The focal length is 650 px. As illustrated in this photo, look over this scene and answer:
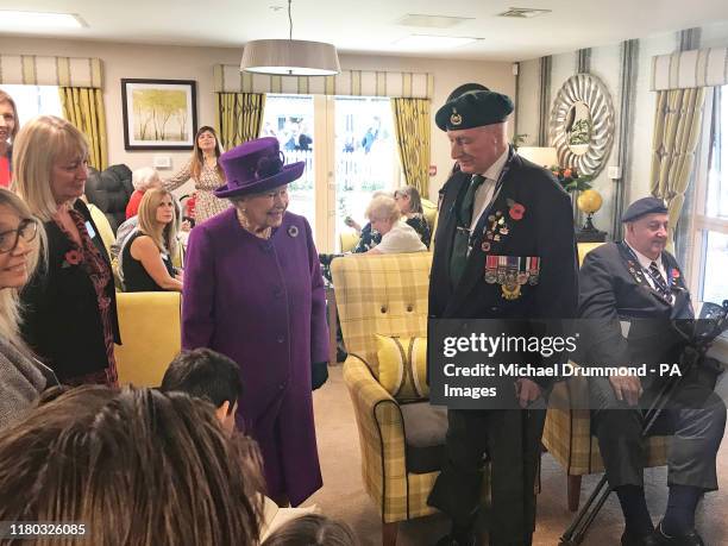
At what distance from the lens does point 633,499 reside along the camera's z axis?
230 centimetres

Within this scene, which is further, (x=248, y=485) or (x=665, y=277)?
(x=665, y=277)

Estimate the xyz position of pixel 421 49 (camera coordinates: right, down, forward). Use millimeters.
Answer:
(556, -2156, 6281)

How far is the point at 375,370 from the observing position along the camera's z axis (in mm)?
2594

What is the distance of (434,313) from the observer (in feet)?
7.00

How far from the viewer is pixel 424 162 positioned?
23.2 ft

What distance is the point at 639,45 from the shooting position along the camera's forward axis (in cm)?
539

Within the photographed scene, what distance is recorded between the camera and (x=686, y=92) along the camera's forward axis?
475cm

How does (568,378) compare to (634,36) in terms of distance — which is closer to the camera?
(568,378)

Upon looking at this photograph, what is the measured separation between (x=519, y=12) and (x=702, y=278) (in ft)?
8.01

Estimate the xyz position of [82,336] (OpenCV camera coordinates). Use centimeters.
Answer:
(-74, 17, 171)

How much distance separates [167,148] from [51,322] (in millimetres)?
5037

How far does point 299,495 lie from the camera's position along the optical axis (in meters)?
2.08

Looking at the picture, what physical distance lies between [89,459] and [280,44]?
330 centimetres

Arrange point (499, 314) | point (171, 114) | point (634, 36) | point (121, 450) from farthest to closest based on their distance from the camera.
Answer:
point (171, 114) → point (634, 36) → point (499, 314) → point (121, 450)

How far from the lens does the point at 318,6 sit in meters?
4.22

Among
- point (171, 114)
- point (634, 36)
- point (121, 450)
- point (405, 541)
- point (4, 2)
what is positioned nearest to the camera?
point (121, 450)

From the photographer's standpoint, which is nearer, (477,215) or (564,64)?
(477,215)

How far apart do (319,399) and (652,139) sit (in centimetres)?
342

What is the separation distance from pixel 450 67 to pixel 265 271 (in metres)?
5.72

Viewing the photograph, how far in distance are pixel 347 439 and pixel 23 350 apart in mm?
2343

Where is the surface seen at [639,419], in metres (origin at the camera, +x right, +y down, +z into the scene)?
(1.02, 0.54, 2.42)

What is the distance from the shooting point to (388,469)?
7.31 feet
